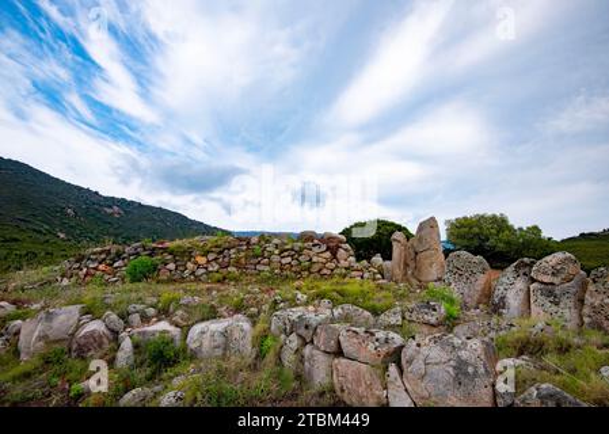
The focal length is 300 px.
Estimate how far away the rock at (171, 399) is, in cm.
368.9
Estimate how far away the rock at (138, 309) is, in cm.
570.3
